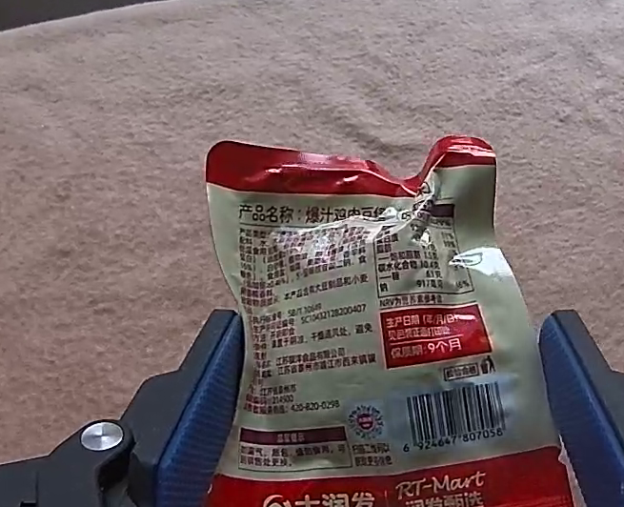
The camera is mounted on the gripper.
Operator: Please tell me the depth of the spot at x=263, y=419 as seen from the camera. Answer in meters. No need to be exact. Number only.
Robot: 0.12
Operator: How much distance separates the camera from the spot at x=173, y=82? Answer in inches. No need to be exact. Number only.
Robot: 9
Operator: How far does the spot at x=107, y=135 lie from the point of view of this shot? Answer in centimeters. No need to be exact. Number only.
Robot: 21
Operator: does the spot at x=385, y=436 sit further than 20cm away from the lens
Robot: no
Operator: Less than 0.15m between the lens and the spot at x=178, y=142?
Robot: no
